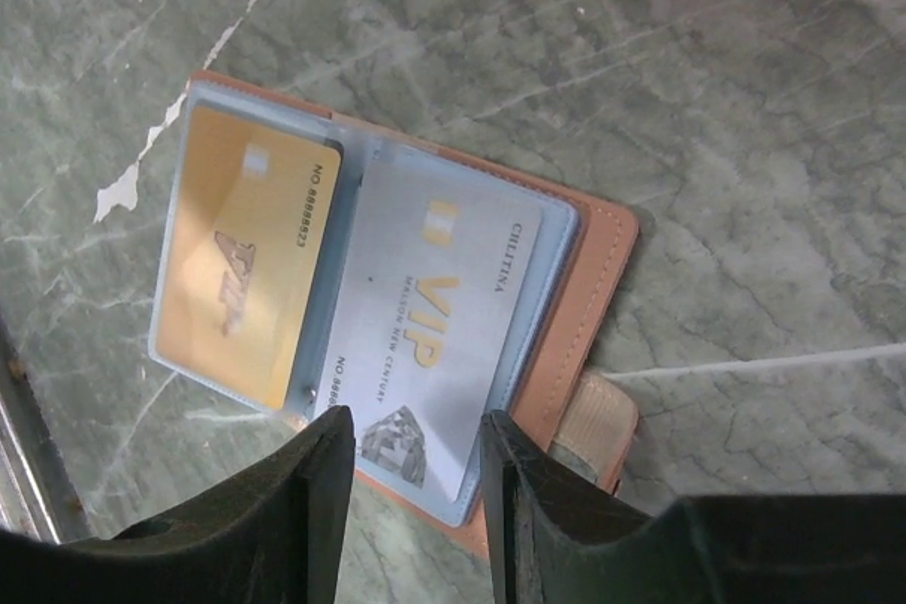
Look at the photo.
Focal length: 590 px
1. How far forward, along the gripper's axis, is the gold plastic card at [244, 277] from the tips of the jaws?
5.4 centimeters
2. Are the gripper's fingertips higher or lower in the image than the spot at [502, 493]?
Higher
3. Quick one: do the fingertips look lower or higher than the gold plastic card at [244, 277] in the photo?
Lower
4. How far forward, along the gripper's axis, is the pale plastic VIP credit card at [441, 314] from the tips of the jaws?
2.6 centimeters
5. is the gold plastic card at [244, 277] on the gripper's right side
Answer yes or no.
No
